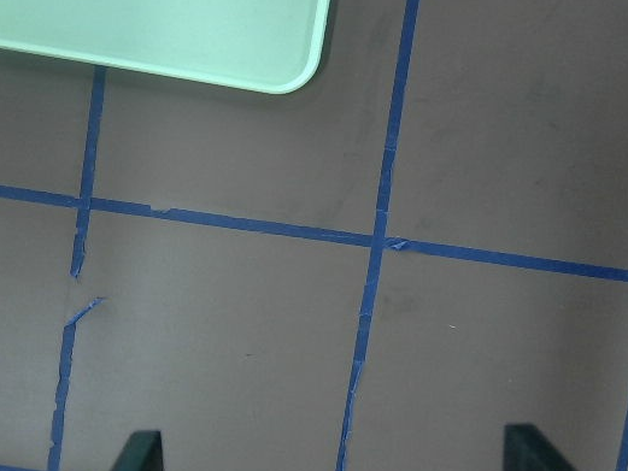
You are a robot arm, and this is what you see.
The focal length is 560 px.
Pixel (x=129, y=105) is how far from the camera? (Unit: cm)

44.9 cm.

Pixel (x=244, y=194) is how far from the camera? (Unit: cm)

45.8 cm.

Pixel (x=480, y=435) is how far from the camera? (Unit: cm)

48.1 cm.

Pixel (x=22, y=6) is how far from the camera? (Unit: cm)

43.8 cm.

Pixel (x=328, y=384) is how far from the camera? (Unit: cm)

47.2 cm.

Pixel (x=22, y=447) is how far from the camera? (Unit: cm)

46.2 cm.

